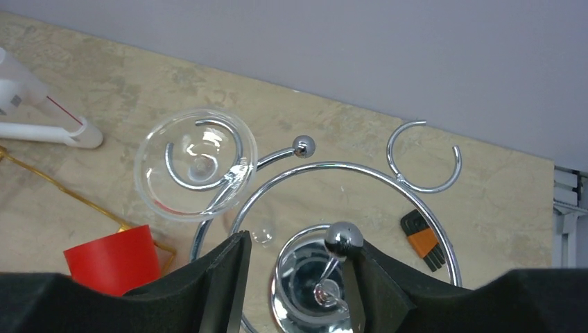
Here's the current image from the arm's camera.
Question: Please tell me the depth of the surface at column 379, row 297 as seen from the camera.
Answer: 0.089 m.

Question: How far is the surface at column 457, row 110 from where the picture was taken?
Answer: 0.423 m.

Question: How far is the surface at column 137, row 138 from me, looking through this camera?
Answer: 0.479 m.

Question: What's the range from the camera to the surface at column 167, row 260?
Answer: 0.401 m.

Question: From where this photo was taken, how far away is the surface at column 30, row 182?
Answer: 0.452 m.

Question: What's the depth to the surface at column 167, row 48?
Answer: 0.527 m.

Question: Estimate how far the surface at column 425, row 282 lies from the surface at column 167, row 260 in the physical scene.
Answer: 0.398 m.

